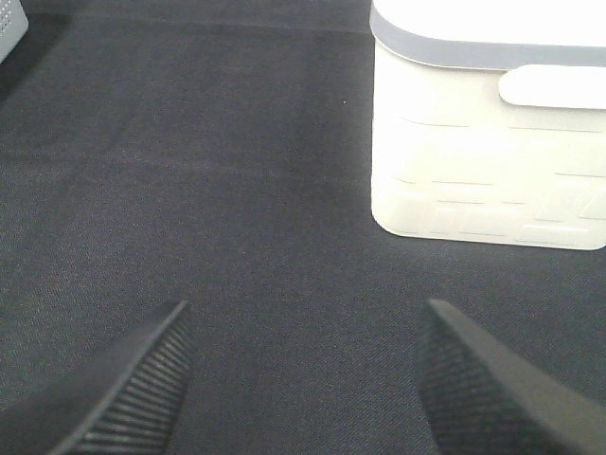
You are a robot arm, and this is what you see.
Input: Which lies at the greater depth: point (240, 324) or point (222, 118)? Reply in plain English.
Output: Point (222, 118) is further.
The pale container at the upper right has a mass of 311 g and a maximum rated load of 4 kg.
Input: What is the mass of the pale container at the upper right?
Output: The mass of the pale container is 311 g.
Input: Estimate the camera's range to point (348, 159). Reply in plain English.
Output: Around 51.1 cm.
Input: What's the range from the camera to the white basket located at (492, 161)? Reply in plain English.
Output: It's about 34.6 cm away.
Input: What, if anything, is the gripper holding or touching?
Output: The gripper does not appear to be holding or touching anything.
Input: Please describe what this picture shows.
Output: The picture shows a dark, creased fabric surface with a pale container at the upper right, part of another light-coloured object at the upper left corner, and two blurred, dark gripper fingers at the bottom.
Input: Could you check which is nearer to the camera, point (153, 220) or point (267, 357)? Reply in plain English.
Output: Point (267, 357) is closer.
